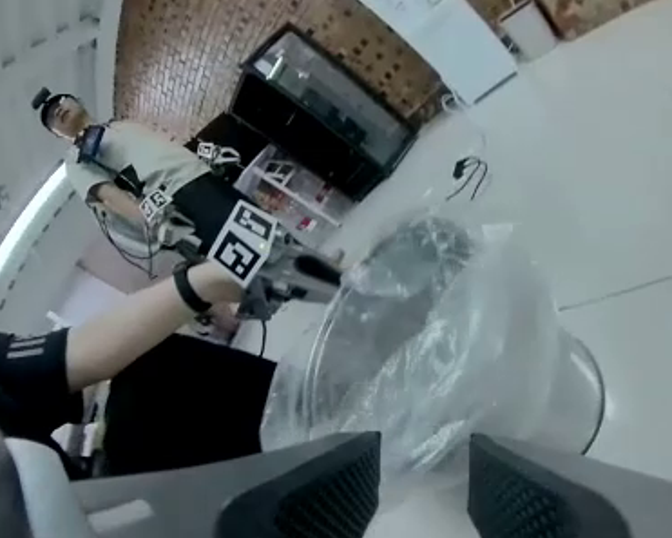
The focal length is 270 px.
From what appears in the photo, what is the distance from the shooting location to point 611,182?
0.34 m

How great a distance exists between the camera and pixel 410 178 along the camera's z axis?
1.32 metres

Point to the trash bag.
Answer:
(442,321)

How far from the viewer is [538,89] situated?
73.0 cm

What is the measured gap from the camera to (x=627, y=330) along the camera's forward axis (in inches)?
8.84

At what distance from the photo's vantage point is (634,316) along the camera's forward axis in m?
0.22

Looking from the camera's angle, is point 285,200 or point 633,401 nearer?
point 633,401

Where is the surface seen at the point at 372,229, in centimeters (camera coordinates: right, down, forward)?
(17.8, -20.4, 139.1)

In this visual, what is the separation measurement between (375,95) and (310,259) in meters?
1.61

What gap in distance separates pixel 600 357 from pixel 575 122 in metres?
0.64

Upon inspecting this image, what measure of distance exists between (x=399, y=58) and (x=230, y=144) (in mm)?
1329

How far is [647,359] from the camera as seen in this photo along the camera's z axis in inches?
7.23

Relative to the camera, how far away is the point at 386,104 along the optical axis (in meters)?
1.63

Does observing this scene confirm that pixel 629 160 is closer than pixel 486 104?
Yes

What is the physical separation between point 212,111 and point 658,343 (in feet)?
9.37

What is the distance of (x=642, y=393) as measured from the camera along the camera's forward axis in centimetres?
17.2

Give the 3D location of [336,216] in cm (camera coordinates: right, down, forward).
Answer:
(-0.6, -41.5, 220.8)

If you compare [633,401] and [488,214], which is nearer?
[633,401]
